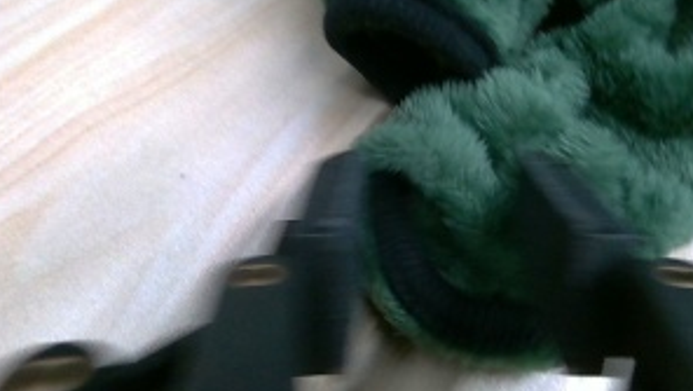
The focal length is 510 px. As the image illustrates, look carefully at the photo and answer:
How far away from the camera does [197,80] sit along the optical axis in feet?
0.422

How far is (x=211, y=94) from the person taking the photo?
0.417 feet

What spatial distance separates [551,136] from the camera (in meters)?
0.091

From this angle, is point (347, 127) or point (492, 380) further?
point (347, 127)

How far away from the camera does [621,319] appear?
0.066 metres

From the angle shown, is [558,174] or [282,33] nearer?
[558,174]

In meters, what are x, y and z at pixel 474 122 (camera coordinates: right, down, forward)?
(0.023, -0.013, 0.091)

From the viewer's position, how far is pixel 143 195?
0.374 feet

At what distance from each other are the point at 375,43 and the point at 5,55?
9.2 cm

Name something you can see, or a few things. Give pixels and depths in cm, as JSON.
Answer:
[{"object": "black-trimmed cuff", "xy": [448, 279], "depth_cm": 9.0}]

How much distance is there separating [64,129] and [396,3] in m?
0.081

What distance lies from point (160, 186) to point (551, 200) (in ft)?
0.270

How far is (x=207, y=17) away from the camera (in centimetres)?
13.8

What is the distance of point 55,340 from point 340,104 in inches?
3.07

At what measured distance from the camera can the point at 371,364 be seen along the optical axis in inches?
3.95

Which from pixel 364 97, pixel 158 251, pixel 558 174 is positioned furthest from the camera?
pixel 364 97

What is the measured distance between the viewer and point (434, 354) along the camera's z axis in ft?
0.312

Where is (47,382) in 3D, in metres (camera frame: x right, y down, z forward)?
(-0.031, 0.020, 0.057)
